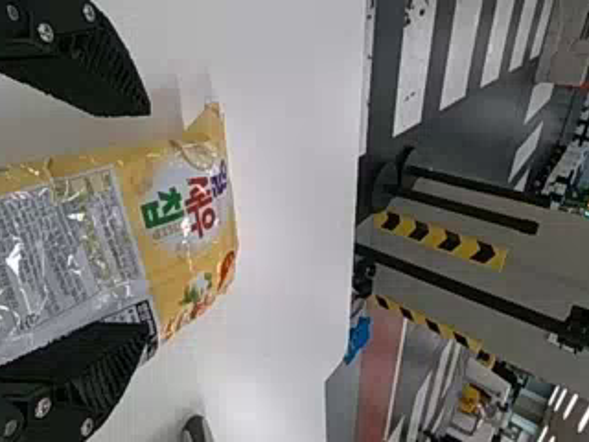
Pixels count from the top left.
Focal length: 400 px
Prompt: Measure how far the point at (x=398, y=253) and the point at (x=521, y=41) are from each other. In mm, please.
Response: 3171 mm.

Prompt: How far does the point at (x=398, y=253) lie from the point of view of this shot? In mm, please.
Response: 2601 mm.

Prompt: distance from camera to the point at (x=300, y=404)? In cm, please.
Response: 71.1 cm.

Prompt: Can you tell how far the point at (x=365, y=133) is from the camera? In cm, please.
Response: 214.8 cm.

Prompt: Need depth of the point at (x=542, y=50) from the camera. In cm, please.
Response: 523.1 cm.

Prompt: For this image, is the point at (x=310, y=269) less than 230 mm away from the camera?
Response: No.

